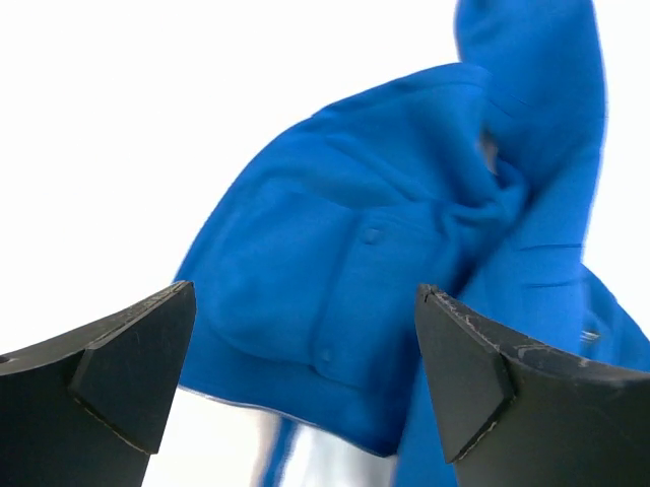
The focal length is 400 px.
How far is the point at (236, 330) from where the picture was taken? 33.6 cm
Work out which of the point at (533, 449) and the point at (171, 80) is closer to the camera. the point at (533, 449)
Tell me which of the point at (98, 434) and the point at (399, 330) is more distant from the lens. the point at (399, 330)
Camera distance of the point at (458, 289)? 36.1 cm
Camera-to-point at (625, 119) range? 44.7 cm
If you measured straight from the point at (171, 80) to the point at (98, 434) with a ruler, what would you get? 34.6 cm
